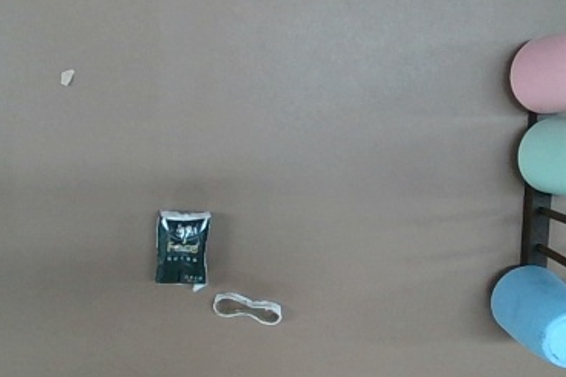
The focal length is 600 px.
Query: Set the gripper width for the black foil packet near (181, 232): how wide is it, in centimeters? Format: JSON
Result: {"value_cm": 5.0}
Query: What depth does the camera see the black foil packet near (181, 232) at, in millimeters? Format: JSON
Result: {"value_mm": 600}
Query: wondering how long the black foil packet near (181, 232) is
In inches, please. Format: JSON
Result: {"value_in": 2.9}
